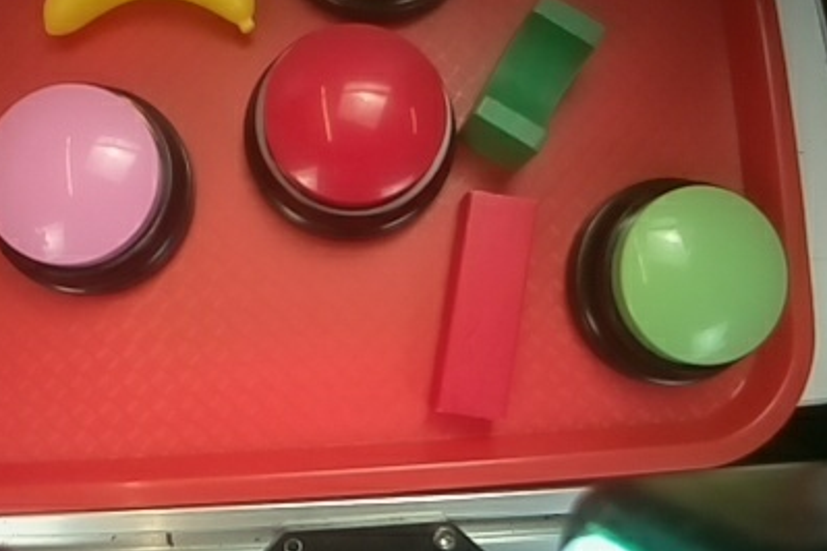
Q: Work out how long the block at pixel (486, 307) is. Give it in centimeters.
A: About 9.3 cm.
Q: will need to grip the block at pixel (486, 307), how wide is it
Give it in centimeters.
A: About 3.1 cm.
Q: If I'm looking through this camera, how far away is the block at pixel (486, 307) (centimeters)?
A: About 28.0 cm.
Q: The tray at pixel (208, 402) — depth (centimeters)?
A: About 29.0 cm.
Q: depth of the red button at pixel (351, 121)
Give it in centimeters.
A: About 25.8 cm.
